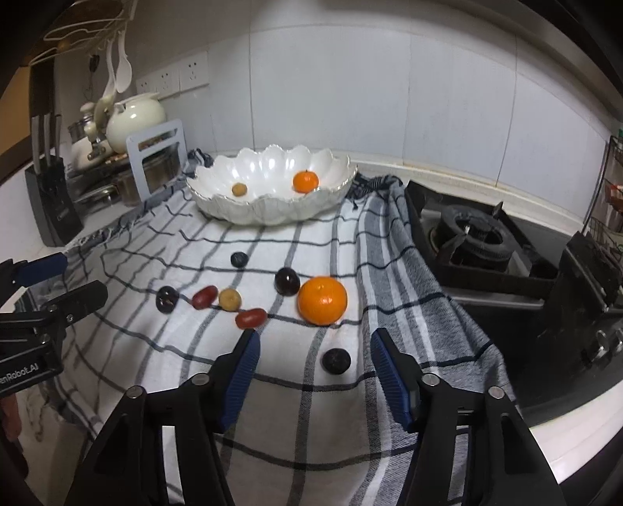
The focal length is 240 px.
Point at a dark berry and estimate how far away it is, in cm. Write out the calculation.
Position in the image: (286, 280)
Endpoints: (287, 267), (287, 296)
Size in pixels = 296 - 267 = 29 px
True size ≈ 2.8 cm
Depth = focal length × true size / size in pixels = 240 × 2.8 / 29 = 23.2 cm
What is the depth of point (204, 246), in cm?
30.6
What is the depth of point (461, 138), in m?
0.397
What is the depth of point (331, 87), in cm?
38.7
